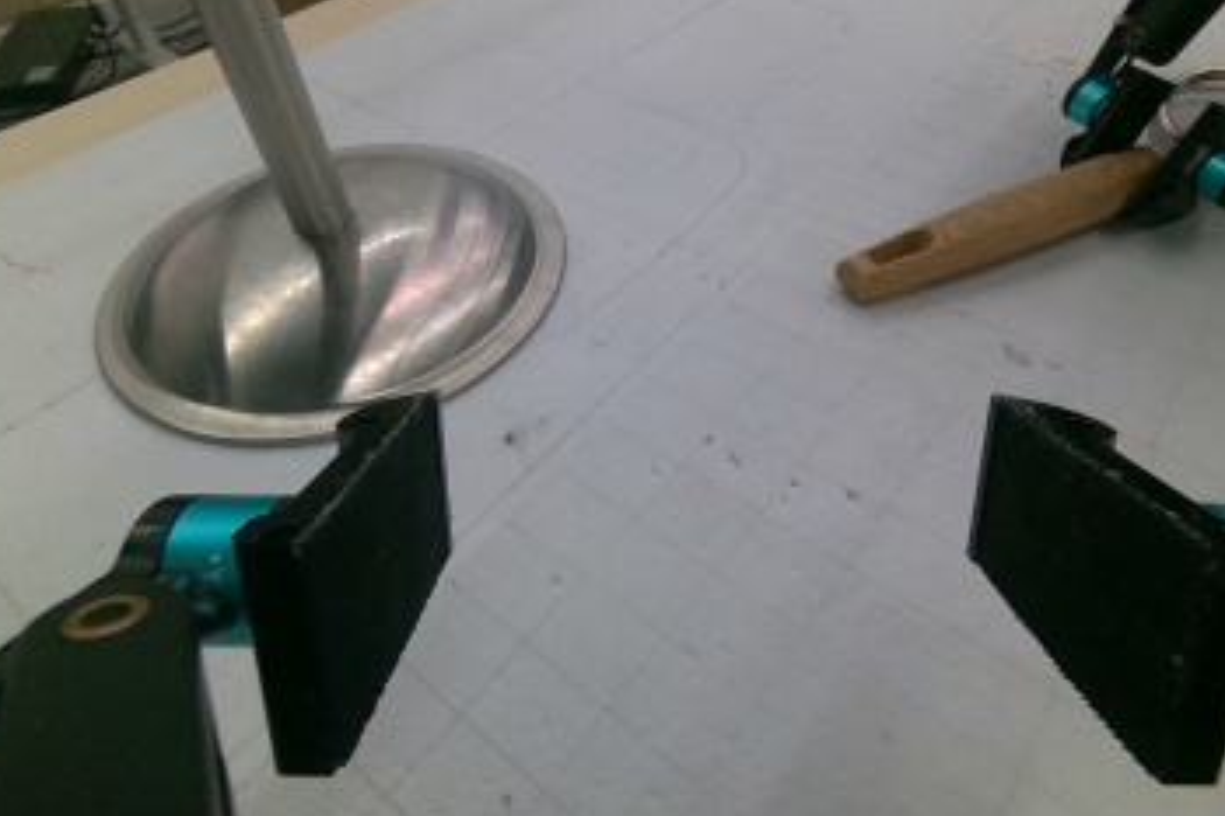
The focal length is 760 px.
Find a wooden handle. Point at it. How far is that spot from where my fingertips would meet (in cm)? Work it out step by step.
Where the fingertips would meet: pixel (702, 453), depth ≈ 11.4 cm
Wooden handle: pixel (1030, 215), depth ≈ 24.2 cm
Ahead = object depth - fingertip depth = 24.2 - 11.4 = 12.8 cm
Right of the fingertips ≈ 11.6 cm
Down from the fingertips ≈ -6.7 cm
Total distance = √(ahead² + right² + down²) = √(12.8² + 11.6² + (-6.7)²) = 18.5 cm
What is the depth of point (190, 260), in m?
0.25
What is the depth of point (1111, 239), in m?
0.26
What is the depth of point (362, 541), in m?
0.08
